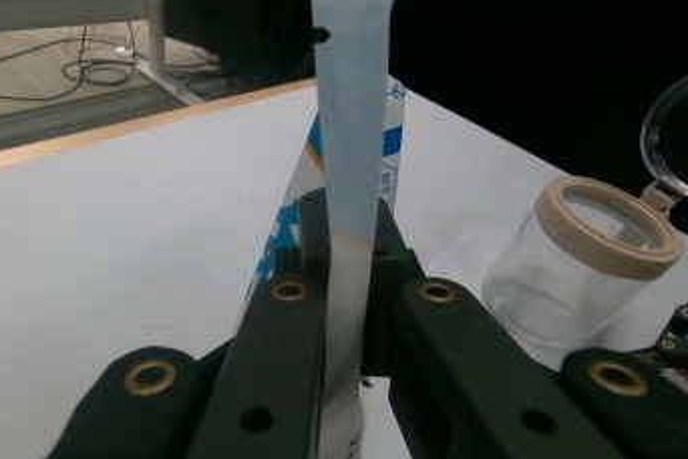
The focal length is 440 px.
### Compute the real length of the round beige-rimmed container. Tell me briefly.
11.4 centimetres, roughly.

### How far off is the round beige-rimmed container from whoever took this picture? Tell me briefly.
Around 24.0 centimetres.

